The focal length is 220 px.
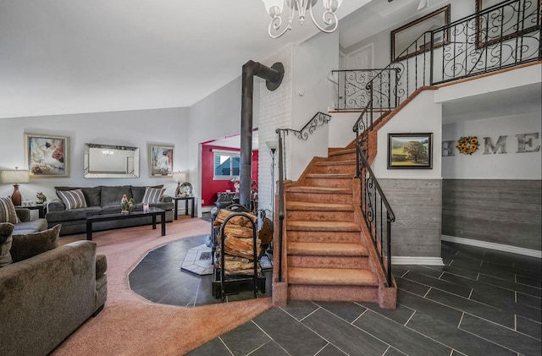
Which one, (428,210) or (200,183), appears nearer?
(428,210)

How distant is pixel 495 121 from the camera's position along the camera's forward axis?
3.86 meters

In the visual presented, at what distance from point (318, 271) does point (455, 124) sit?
4178 millimetres

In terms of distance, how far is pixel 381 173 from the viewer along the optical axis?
325 cm

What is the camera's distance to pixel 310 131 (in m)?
4.07

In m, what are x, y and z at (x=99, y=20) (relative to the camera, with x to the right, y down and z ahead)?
(-1.87, -1.72, 2.42)

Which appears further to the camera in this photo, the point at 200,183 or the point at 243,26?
the point at 200,183

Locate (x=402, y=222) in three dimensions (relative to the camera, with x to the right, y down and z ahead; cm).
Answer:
(190, 65, 320)

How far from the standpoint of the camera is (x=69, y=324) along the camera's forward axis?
65.1 inches

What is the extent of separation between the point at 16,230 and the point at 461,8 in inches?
335

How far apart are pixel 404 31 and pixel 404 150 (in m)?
3.51

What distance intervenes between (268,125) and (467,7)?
4294mm

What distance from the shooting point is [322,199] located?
3.28m

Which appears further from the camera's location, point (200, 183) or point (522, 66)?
point (200, 183)

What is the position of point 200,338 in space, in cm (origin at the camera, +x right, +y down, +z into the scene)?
(-54, 123, 170)

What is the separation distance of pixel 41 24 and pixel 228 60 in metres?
2.57

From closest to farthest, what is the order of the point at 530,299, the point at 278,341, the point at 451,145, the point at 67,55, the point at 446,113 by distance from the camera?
the point at 278,341, the point at 530,299, the point at 67,55, the point at 446,113, the point at 451,145

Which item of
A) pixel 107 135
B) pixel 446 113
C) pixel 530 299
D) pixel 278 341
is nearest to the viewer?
pixel 278 341

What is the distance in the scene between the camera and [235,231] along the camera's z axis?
2.52m

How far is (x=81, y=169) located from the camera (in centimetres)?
557

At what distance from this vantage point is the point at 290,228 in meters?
2.74

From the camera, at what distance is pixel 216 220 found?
9.04ft

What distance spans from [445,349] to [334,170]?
103 inches
